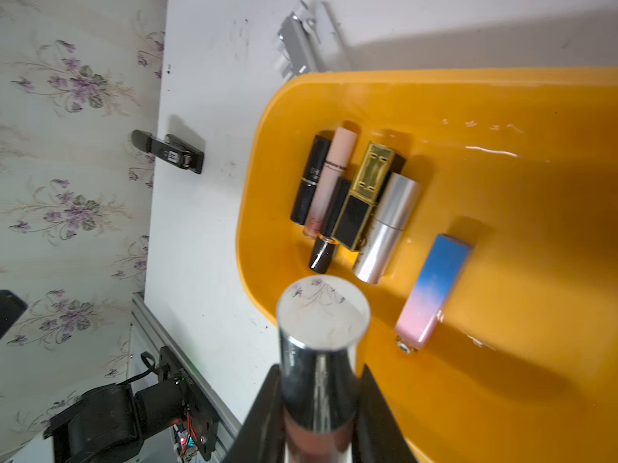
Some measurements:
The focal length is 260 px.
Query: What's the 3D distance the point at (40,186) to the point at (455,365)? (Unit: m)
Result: 0.683m.
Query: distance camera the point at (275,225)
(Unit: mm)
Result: 232mm.
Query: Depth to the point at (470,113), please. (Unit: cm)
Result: 13.2cm.
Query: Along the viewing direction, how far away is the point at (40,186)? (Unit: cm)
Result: 48.3cm.
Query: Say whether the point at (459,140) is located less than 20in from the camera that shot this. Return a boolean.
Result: True
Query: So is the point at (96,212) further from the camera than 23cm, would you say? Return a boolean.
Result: True
